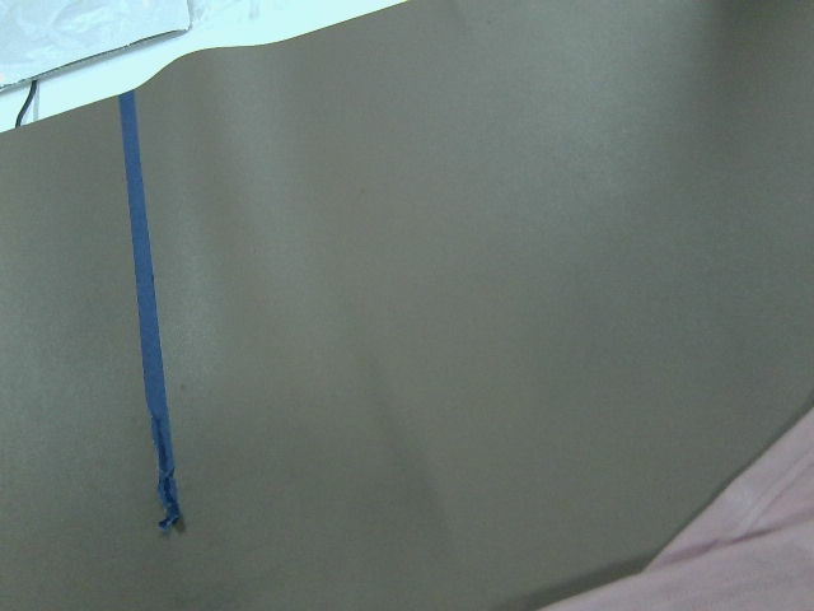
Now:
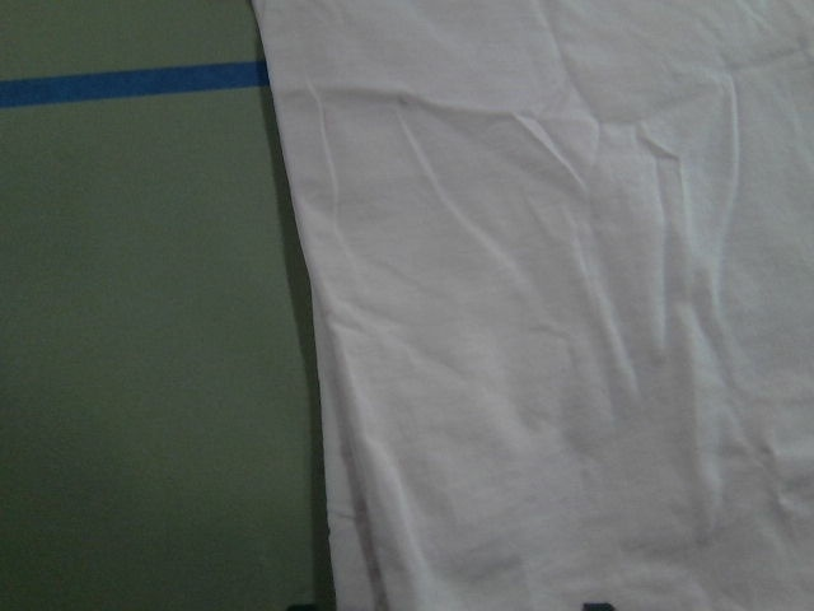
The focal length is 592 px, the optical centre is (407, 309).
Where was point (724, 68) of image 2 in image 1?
out of view
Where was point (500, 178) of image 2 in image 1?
out of view
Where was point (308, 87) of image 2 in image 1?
out of view
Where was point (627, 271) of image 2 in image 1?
out of view
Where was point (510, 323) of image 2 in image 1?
out of view
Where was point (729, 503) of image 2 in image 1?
out of view
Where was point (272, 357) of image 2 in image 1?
out of view
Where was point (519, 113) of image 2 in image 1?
out of view
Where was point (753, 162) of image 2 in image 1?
out of view
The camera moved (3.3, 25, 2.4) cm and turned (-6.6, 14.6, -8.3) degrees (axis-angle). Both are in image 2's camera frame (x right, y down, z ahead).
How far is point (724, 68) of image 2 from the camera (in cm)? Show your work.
Same point in image 1: out of view, so can't triangulate
Estimated depth ≈ 23.0 cm
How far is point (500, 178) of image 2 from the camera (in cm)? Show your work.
Same point in image 1: out of view, so can't triangulate
Estimated depth ≈ 20.2 cm
